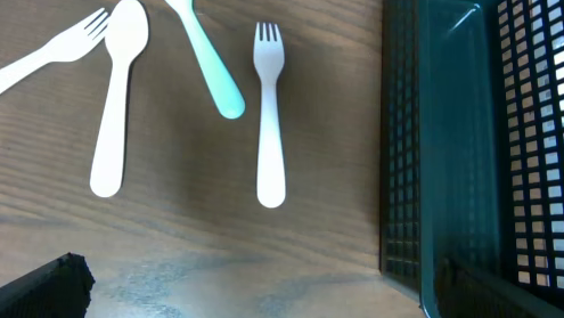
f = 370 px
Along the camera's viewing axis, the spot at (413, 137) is 9.9 inches out.
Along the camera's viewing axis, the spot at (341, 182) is 12.0 inches out.
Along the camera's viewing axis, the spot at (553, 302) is 10.5 inches out.
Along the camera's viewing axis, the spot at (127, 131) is 11.0 inches out.
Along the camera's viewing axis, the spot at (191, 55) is 11.9 inches out.
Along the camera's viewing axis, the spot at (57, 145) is 10.6 inches out.
